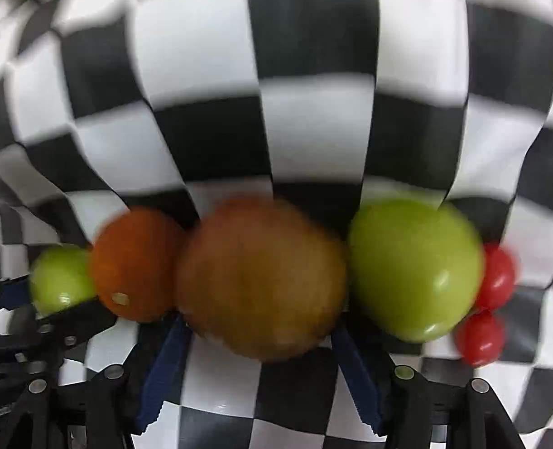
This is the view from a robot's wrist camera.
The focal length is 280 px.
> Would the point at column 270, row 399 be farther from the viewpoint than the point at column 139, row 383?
Yes.
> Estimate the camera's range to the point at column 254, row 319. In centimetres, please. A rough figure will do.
9 centimeters.
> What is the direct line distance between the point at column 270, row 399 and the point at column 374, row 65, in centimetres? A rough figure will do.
Around 15 centimeters, point to point.
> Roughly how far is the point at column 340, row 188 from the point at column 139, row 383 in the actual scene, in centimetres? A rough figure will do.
Around 10 centimeters, point to point.
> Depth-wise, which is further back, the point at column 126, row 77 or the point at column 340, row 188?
The point at column 340, row 188, I'd say.
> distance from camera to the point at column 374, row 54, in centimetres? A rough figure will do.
Around 7 centimeters.
